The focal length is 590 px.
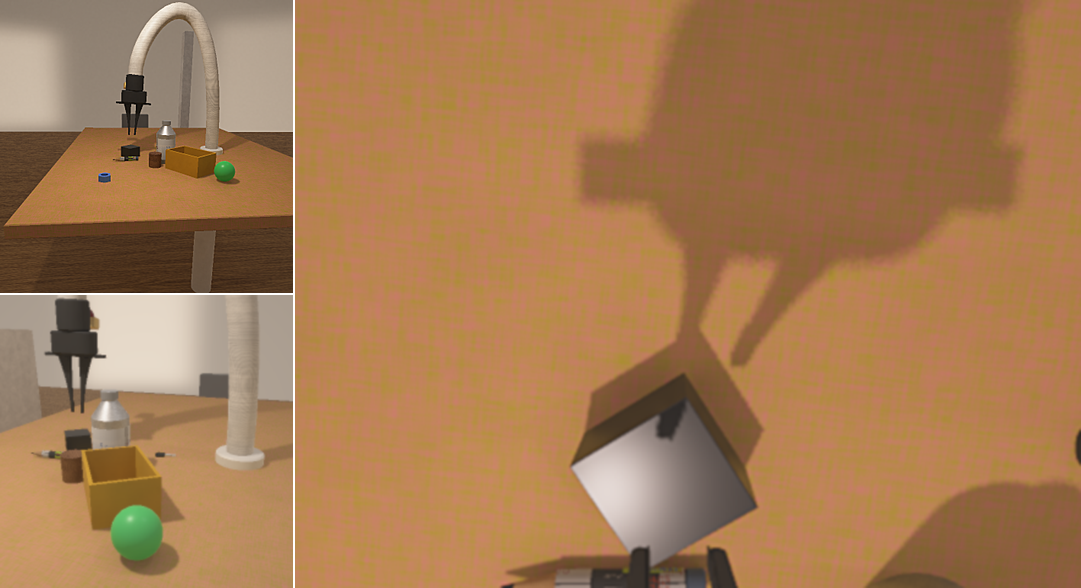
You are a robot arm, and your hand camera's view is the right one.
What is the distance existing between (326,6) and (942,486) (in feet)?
1.054

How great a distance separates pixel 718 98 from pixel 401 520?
0.230 metres

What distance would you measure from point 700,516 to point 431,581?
0.455ft

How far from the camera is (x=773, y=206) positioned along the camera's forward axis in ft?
0.799

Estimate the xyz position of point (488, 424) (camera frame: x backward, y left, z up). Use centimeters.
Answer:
(-24.9, 8.8, -5.7)

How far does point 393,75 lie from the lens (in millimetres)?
233

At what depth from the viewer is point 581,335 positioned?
24.7 cm

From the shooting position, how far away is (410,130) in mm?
235

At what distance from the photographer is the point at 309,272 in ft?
0.788

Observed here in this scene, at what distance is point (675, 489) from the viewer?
0.707 feet

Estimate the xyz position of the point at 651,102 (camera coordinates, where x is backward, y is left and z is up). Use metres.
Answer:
(-0.238, 0.015, 0.076)

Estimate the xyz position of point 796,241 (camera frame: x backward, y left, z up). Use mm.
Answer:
(-245, -43, 21)

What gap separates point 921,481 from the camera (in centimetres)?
25.8

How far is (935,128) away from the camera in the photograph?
0.795 feet

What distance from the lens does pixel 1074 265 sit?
0.819 feet
